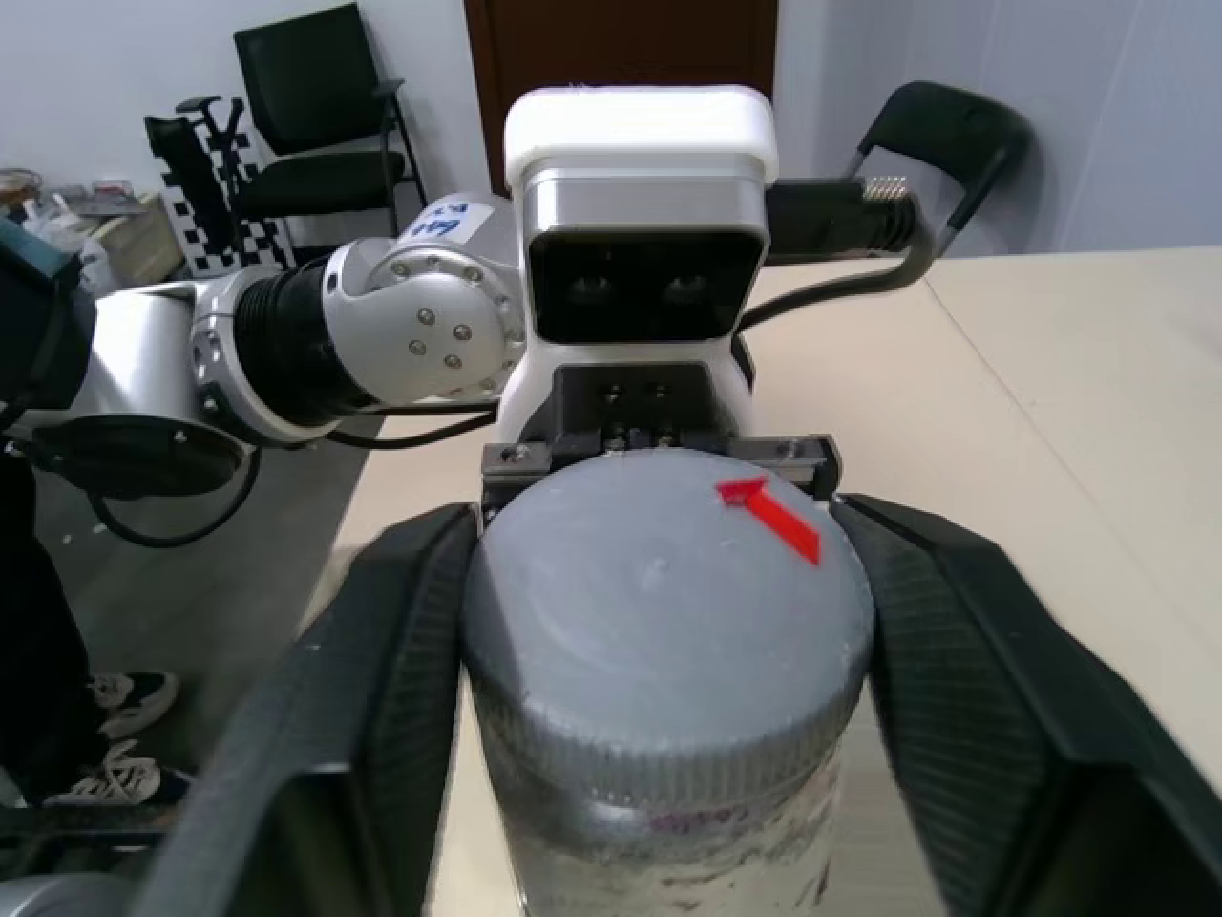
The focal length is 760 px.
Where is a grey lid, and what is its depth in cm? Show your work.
Pixel: (663, 658)
Opposite edges: (464, 619), (871, 634)
Apparent size = sqrt((871 - 464)^2 + (634 - 619)^2) = 407 px
True size: about 4.4 cm
Depth = focal length * true size / apparent size = 760 * 4.4 / 407 = 8.2 cm
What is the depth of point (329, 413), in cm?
27.5
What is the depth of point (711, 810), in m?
0.07
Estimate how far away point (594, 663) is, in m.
0.08
